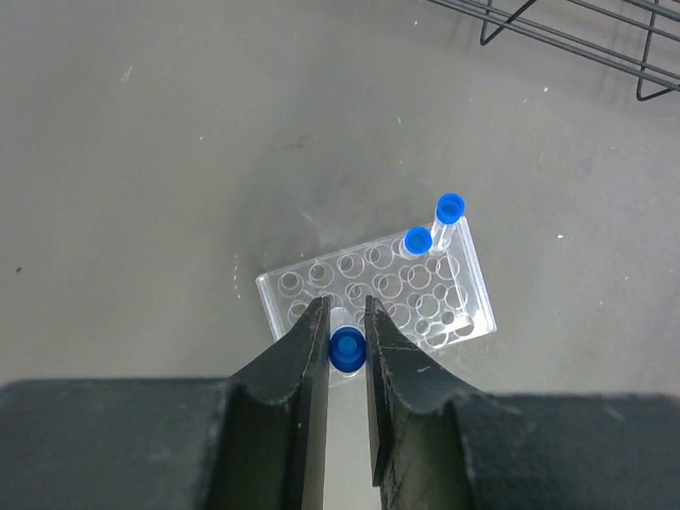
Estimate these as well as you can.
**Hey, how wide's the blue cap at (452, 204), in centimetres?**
1.3cm.

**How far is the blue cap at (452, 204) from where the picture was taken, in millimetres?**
201mm.

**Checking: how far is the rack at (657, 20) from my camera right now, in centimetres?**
30.5cm.

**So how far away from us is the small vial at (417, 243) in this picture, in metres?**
0.198m.

